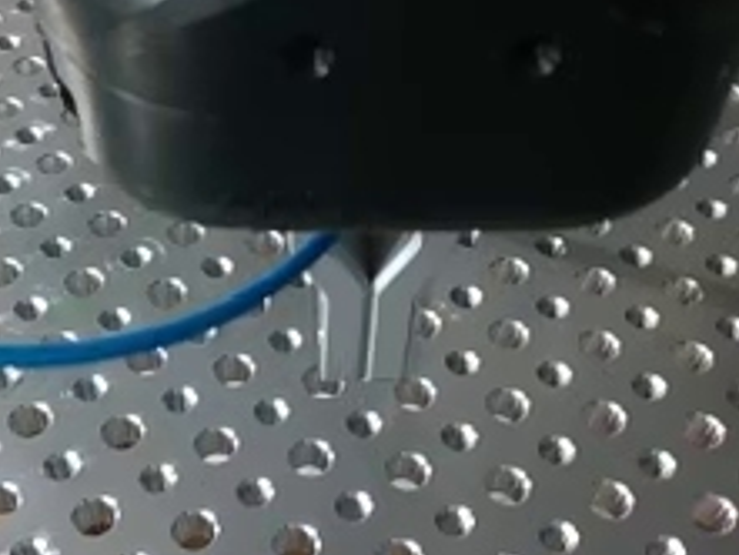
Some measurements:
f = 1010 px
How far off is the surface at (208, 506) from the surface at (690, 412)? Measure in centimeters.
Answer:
10.4 centimeters
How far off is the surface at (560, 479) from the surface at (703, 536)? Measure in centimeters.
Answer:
2.8 centimeters
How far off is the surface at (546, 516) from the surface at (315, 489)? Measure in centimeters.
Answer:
4.6 centimeters
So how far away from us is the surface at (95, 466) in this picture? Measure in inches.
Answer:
8.0 inches
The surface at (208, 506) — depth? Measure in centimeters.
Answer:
19.9 centimeters
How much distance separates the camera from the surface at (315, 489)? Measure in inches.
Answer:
8.0 inches
